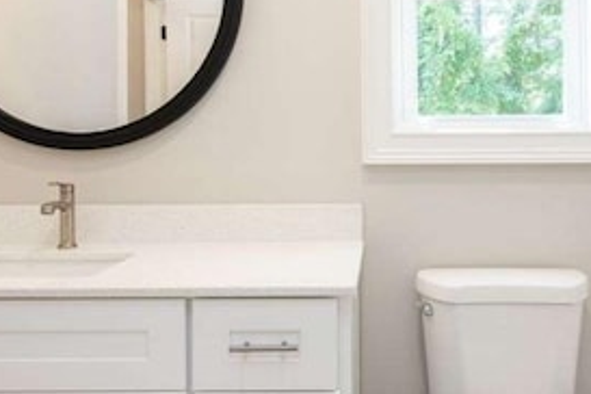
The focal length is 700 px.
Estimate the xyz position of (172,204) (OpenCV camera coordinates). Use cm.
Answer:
(-32, 2, 189)

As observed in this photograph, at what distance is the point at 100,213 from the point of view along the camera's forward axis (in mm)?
1902

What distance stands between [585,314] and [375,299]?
57 centimetres

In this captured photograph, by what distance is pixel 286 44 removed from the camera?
6.03 feet

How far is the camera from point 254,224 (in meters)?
1.86

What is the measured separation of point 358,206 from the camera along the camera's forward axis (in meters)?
1.84

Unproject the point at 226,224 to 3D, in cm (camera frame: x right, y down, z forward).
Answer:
(-17, 7, 187)

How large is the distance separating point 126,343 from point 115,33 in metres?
0.86

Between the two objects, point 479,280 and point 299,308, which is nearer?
point 299,308

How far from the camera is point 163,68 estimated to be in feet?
6.08

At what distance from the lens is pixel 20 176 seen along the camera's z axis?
6.34 feet

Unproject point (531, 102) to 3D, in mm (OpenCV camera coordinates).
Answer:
(673, -268, 1921)

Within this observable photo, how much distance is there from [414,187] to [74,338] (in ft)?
2.98

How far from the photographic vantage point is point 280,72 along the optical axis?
1843mm

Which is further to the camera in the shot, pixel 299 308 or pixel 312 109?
pixel 312 109

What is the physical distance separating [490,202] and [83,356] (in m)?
1.05

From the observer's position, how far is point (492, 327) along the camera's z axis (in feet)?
5.47

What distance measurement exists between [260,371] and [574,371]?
83cm

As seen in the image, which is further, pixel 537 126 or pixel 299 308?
pixel 537 126

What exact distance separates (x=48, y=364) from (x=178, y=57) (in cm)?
83

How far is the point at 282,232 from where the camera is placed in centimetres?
186
